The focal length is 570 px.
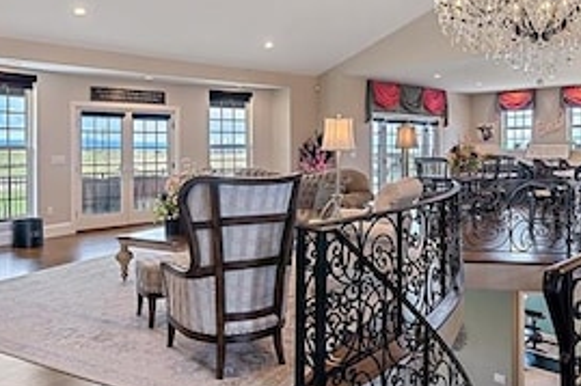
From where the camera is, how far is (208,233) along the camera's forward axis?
11.0 ft

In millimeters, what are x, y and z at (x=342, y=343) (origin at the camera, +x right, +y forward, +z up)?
(301, 3394, -864)

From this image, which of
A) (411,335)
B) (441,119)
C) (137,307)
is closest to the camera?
(411,335)

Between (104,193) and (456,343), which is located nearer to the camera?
(456,343)

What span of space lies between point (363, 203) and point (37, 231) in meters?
4.51

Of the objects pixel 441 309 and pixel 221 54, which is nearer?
pixel 441 309

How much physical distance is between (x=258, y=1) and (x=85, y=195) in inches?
172

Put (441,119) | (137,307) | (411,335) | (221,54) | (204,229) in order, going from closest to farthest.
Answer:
(204,229) → (411,335) → (137,307) → (221,54) → (441,119)

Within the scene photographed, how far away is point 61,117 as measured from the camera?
874 cm

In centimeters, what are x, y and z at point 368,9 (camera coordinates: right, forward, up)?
(113, 812, 271)

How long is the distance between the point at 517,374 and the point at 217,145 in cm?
672

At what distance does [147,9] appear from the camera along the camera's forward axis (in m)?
6.86

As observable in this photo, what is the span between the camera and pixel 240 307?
355 centimetres

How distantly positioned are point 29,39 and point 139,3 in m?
1.68

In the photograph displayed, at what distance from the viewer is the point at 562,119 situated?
13.1 metres

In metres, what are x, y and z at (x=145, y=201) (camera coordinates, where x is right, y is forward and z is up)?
(-2.53, 9.97, -0.11)

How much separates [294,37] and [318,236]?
6208mm

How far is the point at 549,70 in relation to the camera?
965 cm

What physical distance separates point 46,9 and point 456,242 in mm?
5241

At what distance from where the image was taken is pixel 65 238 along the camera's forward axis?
868cm

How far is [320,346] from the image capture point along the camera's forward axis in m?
2.96

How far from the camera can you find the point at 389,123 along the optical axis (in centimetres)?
1218

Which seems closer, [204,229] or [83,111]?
[204,229]
